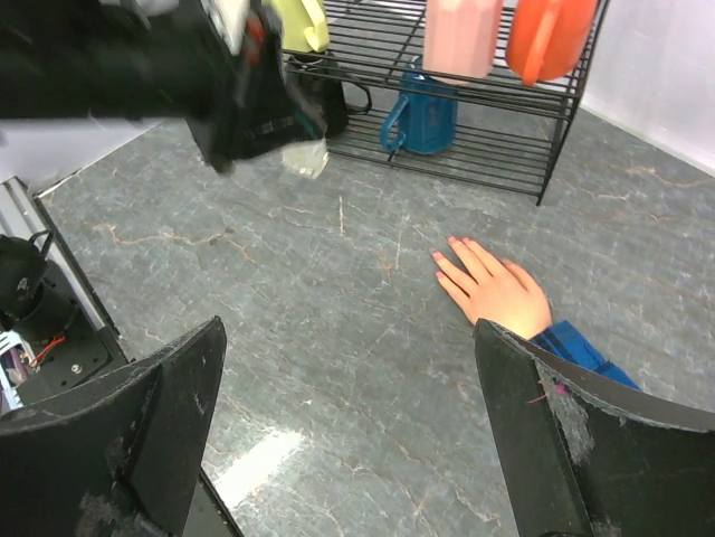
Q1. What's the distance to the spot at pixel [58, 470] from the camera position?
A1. approximately 6 centimeters

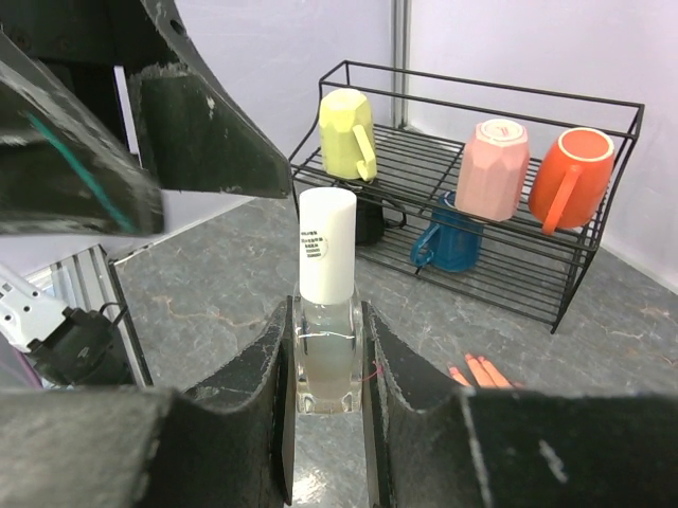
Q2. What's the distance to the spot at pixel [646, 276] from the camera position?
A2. approximately 63 centimeters

